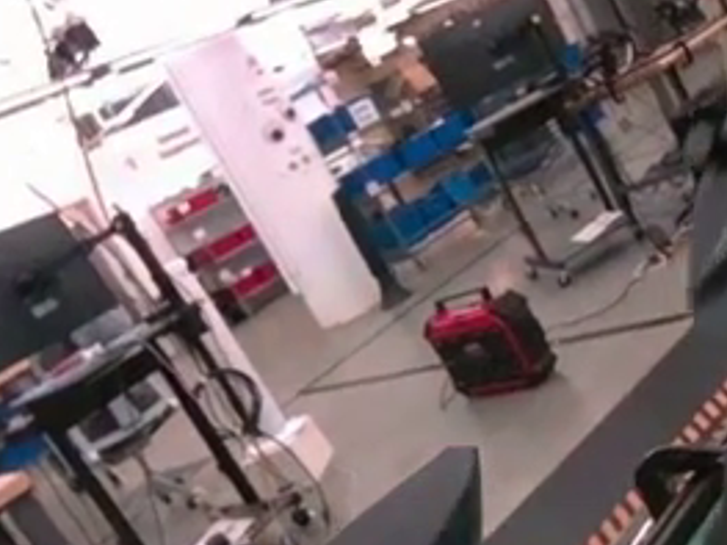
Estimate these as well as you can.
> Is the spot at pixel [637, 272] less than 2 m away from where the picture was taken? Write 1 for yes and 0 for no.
0
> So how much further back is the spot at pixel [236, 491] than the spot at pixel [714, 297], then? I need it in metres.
3.39 m
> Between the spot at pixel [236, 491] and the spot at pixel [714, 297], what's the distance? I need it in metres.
3.55 m
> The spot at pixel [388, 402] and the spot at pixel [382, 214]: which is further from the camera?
the spot at pixel [382, 214]
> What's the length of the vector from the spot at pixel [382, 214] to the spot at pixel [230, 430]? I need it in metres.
2.29 m
